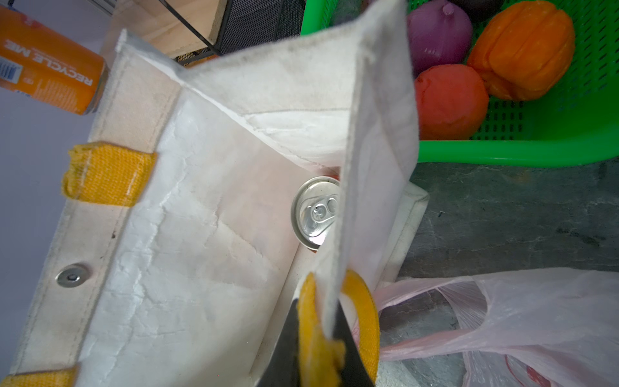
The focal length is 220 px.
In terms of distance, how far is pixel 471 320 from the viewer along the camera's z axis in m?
0.20

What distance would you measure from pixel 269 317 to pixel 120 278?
0.17m

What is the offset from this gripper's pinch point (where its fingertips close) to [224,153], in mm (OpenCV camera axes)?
(-66, -74, 72)

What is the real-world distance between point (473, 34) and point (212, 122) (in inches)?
11.28

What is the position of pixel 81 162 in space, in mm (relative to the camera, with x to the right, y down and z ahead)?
(-127, -12, 119)

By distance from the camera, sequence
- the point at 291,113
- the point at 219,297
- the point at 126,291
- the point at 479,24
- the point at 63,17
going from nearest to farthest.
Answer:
the point at 291,113 → the point at 126,291 → the point at 219,297 → the point at 479,24 → the point at 63,17

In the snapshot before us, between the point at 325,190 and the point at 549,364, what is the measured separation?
224 millimetres

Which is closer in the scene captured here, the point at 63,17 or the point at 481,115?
the point at 481,115

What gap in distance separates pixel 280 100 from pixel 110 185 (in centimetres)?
11.7

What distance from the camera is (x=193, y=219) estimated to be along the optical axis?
17.3 centimetres

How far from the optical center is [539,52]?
16.5 centimetres

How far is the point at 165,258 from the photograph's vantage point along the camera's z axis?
0.17m

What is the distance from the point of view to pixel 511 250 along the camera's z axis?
202 mm

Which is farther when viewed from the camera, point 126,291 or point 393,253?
point 393,253

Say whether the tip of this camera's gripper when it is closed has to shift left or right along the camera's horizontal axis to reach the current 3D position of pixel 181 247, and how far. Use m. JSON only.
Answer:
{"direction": "left", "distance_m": 0.103}

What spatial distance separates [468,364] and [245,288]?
0.22m

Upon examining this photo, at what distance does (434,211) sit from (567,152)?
12.1 cm

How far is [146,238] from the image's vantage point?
0.15 metres

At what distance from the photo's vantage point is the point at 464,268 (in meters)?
0.21

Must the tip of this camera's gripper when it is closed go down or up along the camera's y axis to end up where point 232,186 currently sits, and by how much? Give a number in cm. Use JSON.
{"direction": "up", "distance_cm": 5.0}

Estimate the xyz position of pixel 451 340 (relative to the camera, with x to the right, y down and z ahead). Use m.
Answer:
(0.132, 0.137, 0.205)

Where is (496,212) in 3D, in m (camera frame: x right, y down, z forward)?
(0.181, 0.024, 0.213)

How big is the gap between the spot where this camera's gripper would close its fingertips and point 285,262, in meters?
0.17

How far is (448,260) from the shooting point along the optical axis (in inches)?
8.75

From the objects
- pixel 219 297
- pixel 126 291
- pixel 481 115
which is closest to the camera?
pixel 126 291

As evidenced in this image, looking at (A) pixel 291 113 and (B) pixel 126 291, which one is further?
(B) pixel 126 291

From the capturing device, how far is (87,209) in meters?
0.13
